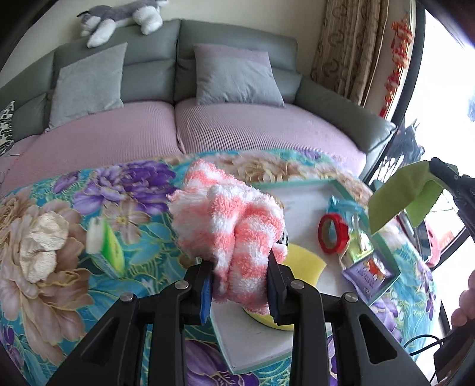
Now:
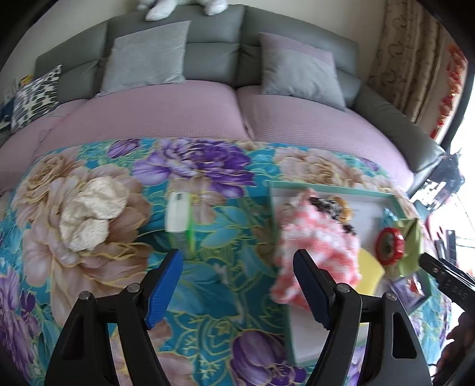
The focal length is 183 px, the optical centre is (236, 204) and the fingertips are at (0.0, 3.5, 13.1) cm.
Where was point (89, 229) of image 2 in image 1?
[40, 261]
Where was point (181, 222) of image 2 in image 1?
[97, 244]
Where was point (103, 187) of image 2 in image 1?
[49, 222]
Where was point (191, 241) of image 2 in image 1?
[115, 261]
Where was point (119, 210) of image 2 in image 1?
[62, 241]
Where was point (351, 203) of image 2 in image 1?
[285, 197]
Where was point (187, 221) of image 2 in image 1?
[102, 242]
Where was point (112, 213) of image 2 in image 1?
[56, 244]
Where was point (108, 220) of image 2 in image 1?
[55, 251]
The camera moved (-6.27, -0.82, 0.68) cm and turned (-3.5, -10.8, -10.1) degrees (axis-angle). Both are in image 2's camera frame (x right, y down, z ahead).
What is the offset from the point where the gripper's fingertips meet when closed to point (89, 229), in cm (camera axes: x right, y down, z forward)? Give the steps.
Match in image 1: (40, 261)
Lens distortion: too large to triangulate
Depth ~ 16.1 cm
Right of the camera ~ -17.3 cm
Down from the camera ~ 3.0 cm
From the fingertips = (right, down, depth) - fingertips = (-17.3, 3.0, 16.1) - (0.0, 3.5, 13.1) = (-17.3, -0.5, 3.0) cm
Between the fingers? no
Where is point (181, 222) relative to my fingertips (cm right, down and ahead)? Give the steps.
Match in image 1: (97, 244)
Lens distortion: too large to triangulate
Depth ~ 15.4 cm
Right of the camera ~ -4.8 cm
Down from the camera ~ 1.6 cm
From the fingertips = (right, down, depth) - fingertips = (-4.8, 1.6, 15.4) - (0.0, 3.5, 13.1) = (-4.8, -1.9, 2.3) cm
Between the fingers? no
